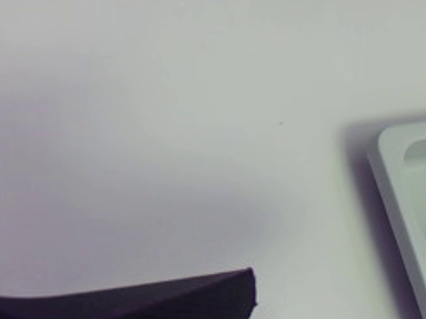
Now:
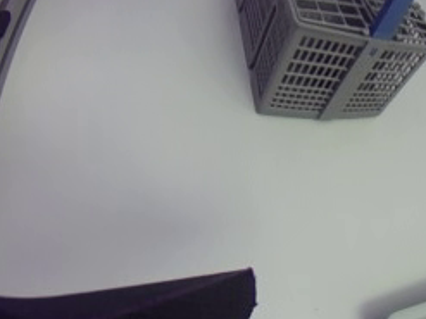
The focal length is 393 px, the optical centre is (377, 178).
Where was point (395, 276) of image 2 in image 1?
[389, 101]
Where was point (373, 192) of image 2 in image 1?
[363, 8]
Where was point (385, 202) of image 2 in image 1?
[377, 21]
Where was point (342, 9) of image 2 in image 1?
out of view
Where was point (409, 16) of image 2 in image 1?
out of view
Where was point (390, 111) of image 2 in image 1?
out of view
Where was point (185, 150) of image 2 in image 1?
out of view
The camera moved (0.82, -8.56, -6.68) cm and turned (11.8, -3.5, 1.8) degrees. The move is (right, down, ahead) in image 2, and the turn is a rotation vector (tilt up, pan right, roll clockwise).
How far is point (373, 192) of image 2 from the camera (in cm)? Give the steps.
Match in image 1: (363, 8)
Lens distortion: too large to triangulate
Estimated depth: about 38.0 cm
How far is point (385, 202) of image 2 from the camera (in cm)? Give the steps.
Match in image 1: (377, 21)
Lens distortion: too large to triangulate
Estimated depth: about 38.0 cm
